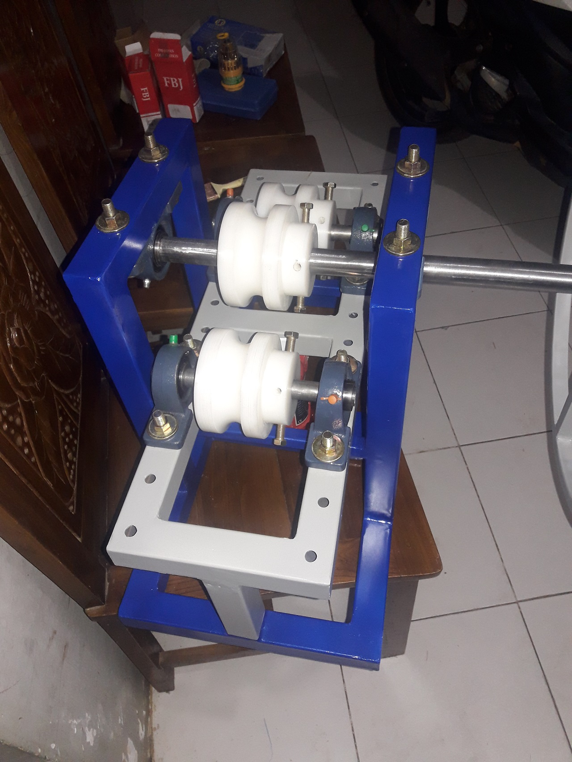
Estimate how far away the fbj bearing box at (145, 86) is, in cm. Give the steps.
Edge pixels: (130, 44), (152, 120)
True size ≈ 17.9 cm
Size in pixels = √((152 − 130)² + (120 − 44)²) = 79 px
Focal length ≈ 620 px
Depth = focal length × true size ÷ size in pixels = 620 × 17.9 ÷ 79 = 140.5 cm
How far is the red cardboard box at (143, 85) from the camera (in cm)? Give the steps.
Edge pixels: (130, 44), (151, 121)
True size ≈ 18.0 cm
Size in pixels = √((151 − 130)² + (121 − 44)²) = 80 px
Depth = focal length × true size ÷ size in pixels = 620 × 18.0 ÷ 80 = 139.5 cm
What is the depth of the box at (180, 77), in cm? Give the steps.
Edge pixels: (166, 33), (184, 118)
True size ≈ 19.4 cm
Size in pixels = √((184 − 166)² + (118 − 33)²) = 87 px
Depth = focal length × true size ÷ size in pixels = 620 × 19.4 ÷ 87 = 138.3 cm
